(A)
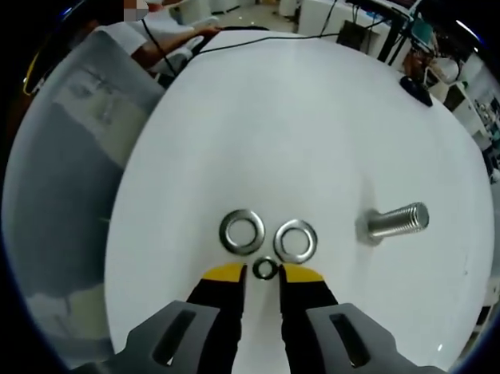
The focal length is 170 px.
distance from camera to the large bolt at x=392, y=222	8.1cm
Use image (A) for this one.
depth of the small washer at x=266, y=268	11.8cm
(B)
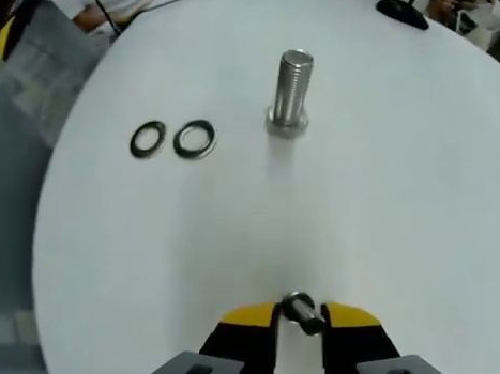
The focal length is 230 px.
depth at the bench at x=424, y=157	15.7cm
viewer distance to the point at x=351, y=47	20.9cm
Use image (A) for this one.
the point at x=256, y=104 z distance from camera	16.9cm
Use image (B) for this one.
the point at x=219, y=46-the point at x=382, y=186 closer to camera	The point at x=382, y=186
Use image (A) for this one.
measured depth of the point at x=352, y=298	10.2cm
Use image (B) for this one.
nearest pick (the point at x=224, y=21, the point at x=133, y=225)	The point at x=133, y=225
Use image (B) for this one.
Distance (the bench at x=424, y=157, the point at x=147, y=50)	32.5cm
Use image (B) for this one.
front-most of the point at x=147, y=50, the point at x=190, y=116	The point at x=190, y=116
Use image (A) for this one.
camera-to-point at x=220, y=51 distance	22.1cm
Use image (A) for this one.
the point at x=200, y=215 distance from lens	13.4cm
